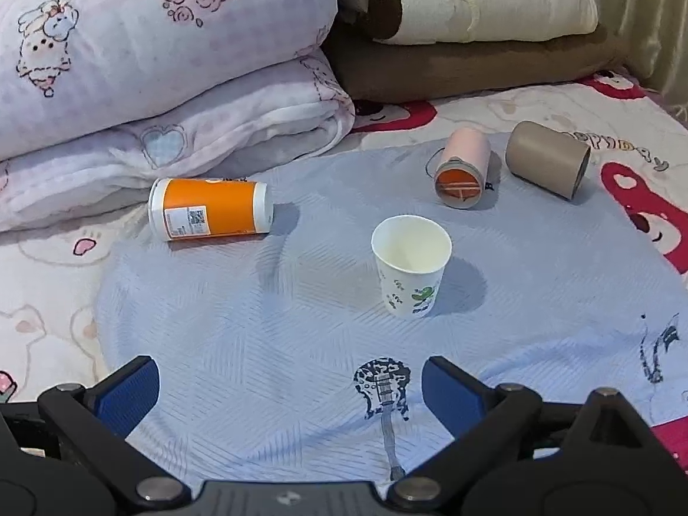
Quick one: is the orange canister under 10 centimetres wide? Yes
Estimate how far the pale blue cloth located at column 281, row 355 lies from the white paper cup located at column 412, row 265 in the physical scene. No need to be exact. 14 centimetres
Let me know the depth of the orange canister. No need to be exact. 48 centimetres
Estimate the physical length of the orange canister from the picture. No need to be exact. 14 centimetres
